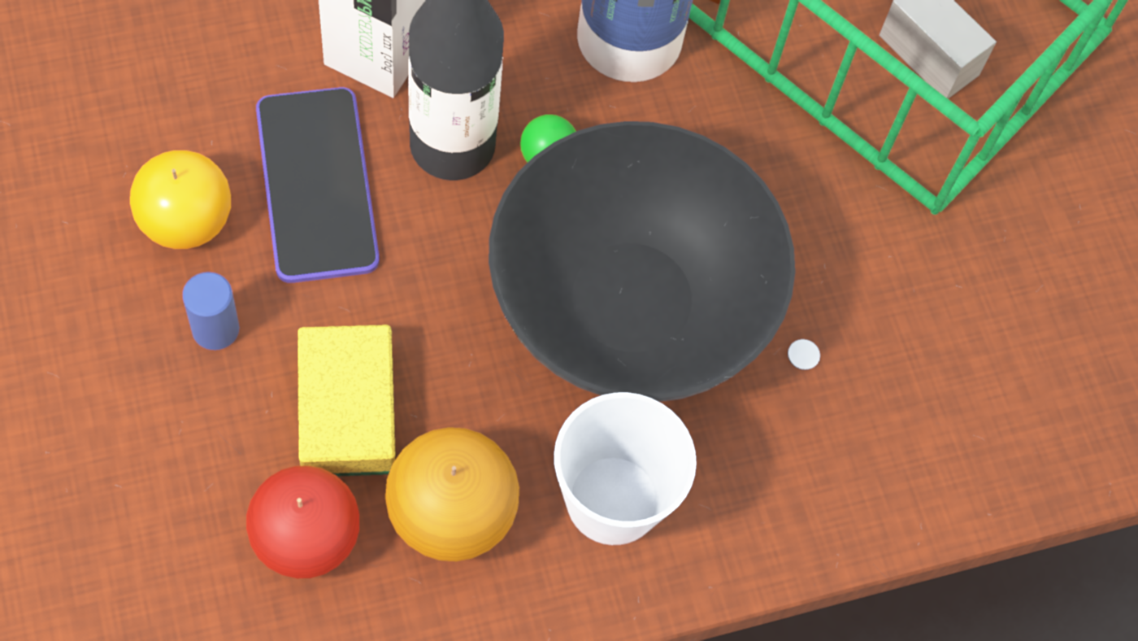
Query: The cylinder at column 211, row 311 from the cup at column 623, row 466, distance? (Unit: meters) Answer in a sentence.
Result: As the crow flies, the cylinder at column 211, row 311 to the cup at column 623, row 466 is 0.28 m.
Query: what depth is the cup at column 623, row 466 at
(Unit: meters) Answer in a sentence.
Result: The cup at column 623, row 466 is at a depth of 1.22 m.
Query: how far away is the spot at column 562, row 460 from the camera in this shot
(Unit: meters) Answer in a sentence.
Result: The camera is separated from the spot at column 562, row 460 by 1.16 m.
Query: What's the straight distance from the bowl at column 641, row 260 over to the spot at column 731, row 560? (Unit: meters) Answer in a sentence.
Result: The bowl at column 641, row 260 and the spot at column 731, row 560 sit about 0.22 m from each other.
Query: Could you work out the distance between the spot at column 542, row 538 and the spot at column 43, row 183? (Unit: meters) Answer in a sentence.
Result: The vector from the spot at column 542, row 538 to the spot at column 43, row 183 has a length of 0.42 m.
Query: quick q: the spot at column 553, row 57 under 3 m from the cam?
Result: yes
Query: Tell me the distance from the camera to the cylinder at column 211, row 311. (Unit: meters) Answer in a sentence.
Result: The estimated depth of the cylinder at column 211, row 311 from the camera is 1.19 m.
